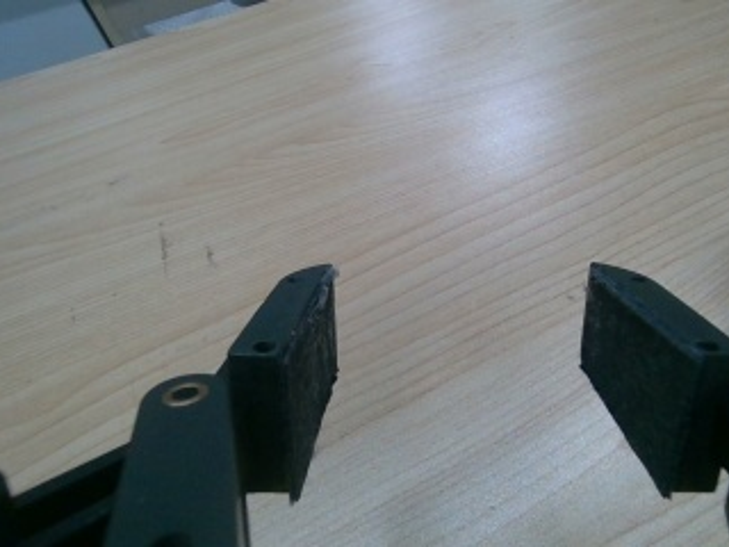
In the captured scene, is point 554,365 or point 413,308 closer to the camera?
point 554,365

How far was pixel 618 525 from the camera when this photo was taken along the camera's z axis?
0.134 meters

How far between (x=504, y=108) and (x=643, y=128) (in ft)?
0.248

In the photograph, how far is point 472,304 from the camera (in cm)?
19.5

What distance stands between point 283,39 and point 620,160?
277 millimetres

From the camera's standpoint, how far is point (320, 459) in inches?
6.54

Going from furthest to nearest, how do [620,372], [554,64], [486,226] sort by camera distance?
[554,64], [486,226], [620,372]

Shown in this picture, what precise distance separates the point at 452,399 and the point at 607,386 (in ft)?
0.275

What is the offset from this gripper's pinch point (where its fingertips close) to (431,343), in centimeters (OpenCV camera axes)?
(0.6, 1.9, 7.4)

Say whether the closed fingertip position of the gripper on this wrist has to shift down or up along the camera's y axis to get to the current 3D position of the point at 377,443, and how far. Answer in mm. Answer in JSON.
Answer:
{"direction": "down", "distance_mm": 49}

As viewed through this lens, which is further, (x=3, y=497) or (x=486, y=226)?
(x=486, y=226)

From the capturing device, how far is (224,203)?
26.6cm

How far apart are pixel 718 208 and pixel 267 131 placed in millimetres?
244

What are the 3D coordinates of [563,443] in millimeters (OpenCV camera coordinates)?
(64, 54, 152)

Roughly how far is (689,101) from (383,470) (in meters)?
0.250

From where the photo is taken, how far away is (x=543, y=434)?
0.155 meters

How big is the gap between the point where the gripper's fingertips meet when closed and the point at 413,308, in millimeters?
87

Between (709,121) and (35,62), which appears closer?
(709,121)

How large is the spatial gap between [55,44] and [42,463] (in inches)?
50.58

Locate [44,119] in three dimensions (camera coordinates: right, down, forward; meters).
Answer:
(-0.225, -0.109, 0.368)

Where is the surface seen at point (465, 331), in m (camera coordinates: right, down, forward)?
(0.039, 0.022, 0.187)

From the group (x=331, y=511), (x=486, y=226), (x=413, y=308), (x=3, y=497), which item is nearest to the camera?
(x=3, y=497)

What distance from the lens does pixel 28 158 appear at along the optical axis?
1.097ft

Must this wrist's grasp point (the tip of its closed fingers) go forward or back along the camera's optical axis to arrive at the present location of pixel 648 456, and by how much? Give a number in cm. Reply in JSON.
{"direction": "back", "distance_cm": 3.4}

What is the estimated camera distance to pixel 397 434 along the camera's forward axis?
0.166 m

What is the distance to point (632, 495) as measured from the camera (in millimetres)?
138

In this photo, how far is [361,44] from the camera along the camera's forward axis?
36.4 centimetres
